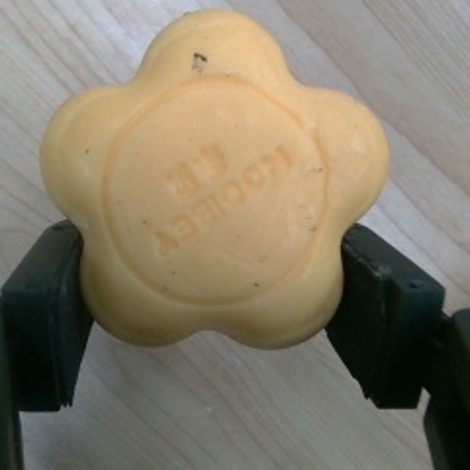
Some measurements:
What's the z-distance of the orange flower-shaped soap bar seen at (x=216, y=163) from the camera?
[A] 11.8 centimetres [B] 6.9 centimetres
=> B
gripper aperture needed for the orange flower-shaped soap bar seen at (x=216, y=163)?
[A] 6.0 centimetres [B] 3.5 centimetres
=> A
